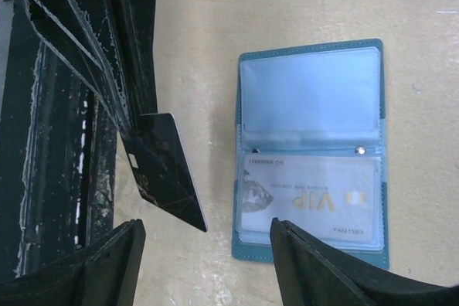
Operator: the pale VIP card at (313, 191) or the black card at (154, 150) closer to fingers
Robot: It would be the black card.
